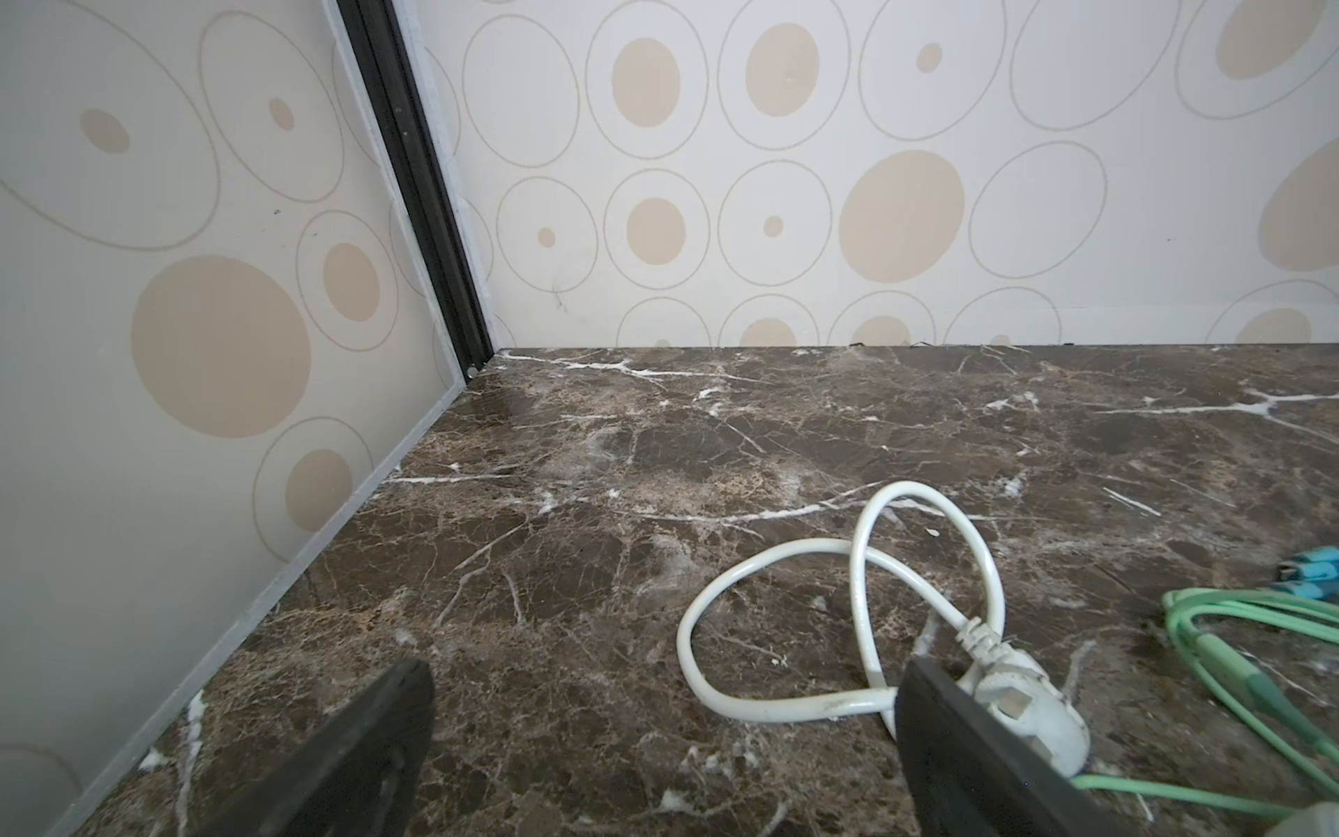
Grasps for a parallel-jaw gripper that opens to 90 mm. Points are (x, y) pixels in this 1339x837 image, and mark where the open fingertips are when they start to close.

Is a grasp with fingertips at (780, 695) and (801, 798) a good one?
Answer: Yes

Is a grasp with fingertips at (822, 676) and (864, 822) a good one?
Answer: Yes

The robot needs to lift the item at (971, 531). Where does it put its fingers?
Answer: [[815, 596], [898, 602]]

